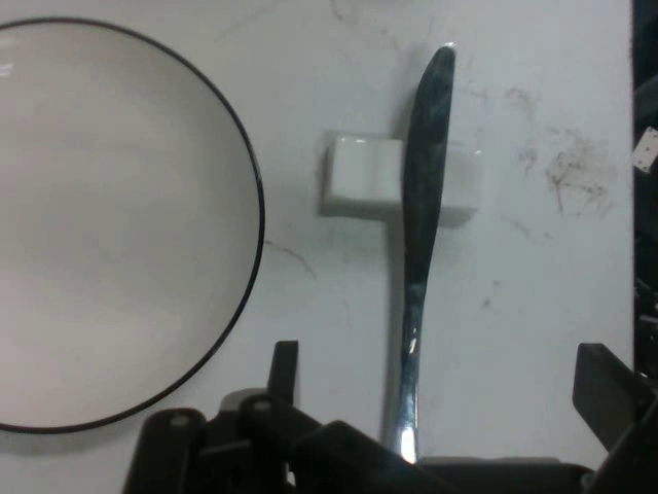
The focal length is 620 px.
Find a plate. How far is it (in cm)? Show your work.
Location: (134, 208)
Edge pixels: (132, 32), (132, 413)
Apparent span = 413 - 32 = 381 px
True span ≈ 16.4 cm
Distance = focal length × true span / apparent span = 620 × 16.4 / 381 = 26.7 cm
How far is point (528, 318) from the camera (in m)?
0.30
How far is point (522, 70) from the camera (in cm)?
31.0
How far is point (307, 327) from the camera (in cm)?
29.0
